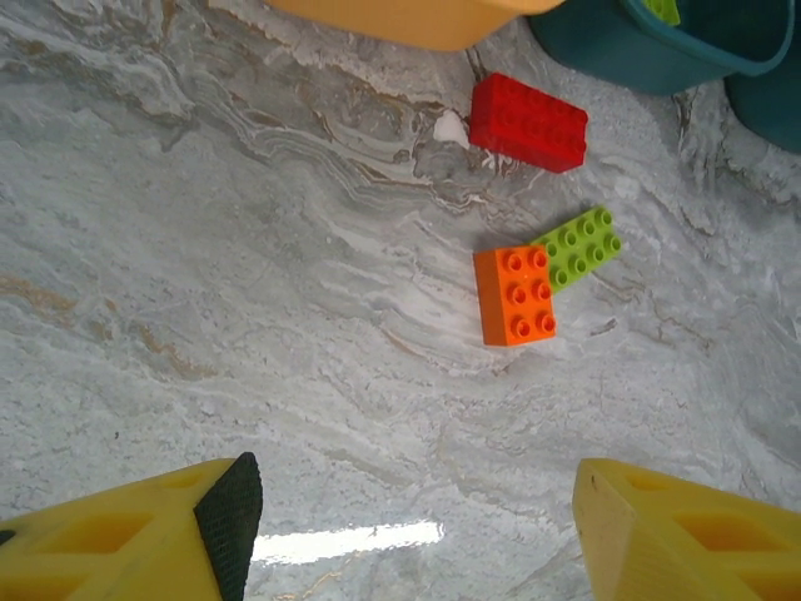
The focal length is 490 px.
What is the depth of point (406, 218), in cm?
23.6
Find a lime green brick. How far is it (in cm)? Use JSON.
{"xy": [585, 243], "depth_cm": 27.6}
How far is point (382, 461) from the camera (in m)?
0.225
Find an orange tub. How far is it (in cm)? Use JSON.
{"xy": [423, 24], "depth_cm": 20.8}
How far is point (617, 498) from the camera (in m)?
0.074
